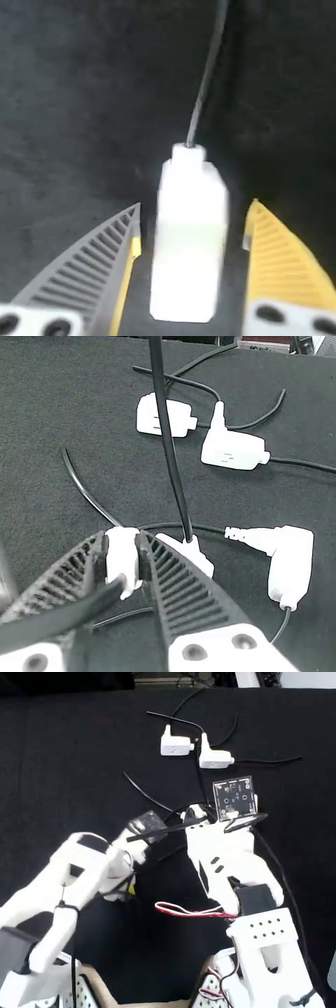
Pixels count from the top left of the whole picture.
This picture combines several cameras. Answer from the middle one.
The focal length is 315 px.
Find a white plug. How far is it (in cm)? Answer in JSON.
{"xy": [122, 564], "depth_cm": 11.8}
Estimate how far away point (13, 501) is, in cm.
25.7
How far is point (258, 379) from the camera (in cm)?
33.0
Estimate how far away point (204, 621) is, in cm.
8.8
